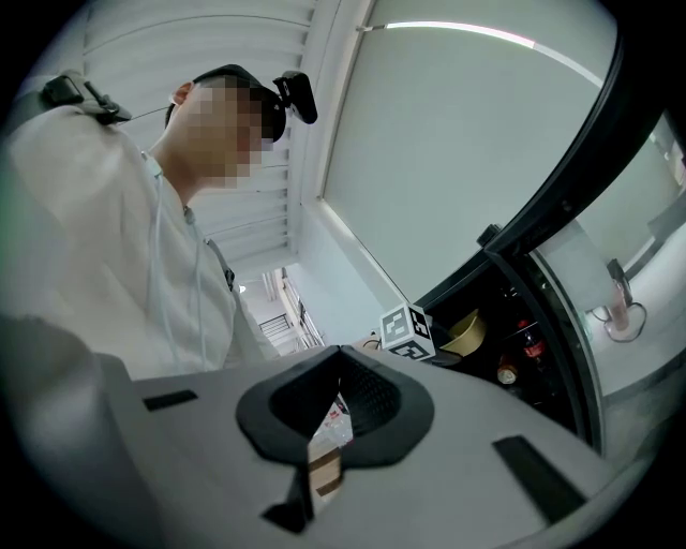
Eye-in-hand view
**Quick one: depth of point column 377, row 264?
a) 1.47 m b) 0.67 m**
a)

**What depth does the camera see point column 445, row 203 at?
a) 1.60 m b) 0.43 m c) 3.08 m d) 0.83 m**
d)

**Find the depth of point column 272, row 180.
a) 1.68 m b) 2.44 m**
a)

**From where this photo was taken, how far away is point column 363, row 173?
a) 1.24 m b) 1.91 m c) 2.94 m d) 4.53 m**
a)

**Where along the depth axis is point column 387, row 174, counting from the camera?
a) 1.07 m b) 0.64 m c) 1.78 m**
a)

